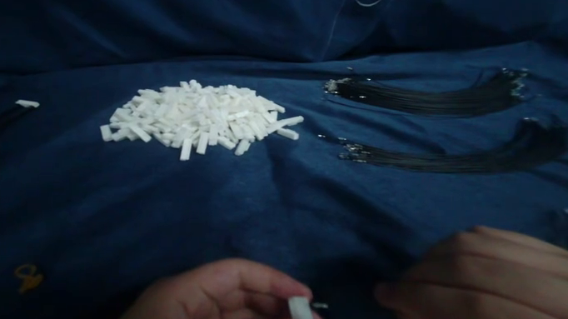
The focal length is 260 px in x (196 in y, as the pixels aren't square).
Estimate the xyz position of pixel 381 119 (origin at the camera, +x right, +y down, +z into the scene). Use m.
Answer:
(0.119, -0.068, 0.346)

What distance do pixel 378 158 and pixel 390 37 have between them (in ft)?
0.920

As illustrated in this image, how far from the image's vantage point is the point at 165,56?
35.3cm

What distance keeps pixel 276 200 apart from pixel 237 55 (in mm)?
291

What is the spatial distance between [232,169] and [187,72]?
23.0cm

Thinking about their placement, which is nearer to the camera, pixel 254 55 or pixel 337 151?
pixel 337 151

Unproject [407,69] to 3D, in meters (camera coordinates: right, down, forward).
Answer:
(0.196, -0.194, 0.432)

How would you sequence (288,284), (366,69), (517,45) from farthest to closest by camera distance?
(517,45) → (366,69) → (288,284)

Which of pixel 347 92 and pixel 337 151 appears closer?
pixel 337 151

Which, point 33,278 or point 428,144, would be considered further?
point 428,144

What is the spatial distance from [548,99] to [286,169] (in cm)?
40.0

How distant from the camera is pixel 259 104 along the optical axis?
12.64 inches

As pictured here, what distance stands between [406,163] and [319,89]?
0.174 m

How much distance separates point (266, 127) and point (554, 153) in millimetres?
301

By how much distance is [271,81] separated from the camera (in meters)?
0.379

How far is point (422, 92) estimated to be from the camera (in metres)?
0.403

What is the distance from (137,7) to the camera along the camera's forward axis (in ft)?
0.895

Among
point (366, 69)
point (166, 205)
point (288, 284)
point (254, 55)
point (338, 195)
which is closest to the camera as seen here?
point (288, 284)

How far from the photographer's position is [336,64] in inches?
15.62

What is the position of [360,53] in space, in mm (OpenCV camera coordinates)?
(133, -243, 444)

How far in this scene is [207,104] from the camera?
29.7 cm

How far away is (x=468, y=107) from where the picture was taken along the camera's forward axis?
15.25 inches

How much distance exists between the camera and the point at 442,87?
415 millimetres
